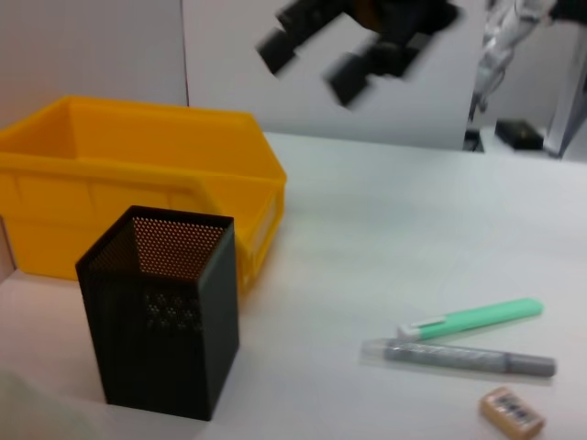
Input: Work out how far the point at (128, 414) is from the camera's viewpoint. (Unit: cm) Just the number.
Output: 35.8
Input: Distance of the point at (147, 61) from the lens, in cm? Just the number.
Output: 68.5
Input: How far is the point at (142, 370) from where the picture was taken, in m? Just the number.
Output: 0.340
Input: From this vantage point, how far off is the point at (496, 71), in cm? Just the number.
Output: 181.4
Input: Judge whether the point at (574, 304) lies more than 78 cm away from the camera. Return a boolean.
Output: false
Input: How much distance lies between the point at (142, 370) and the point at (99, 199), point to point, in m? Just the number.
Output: 0.144
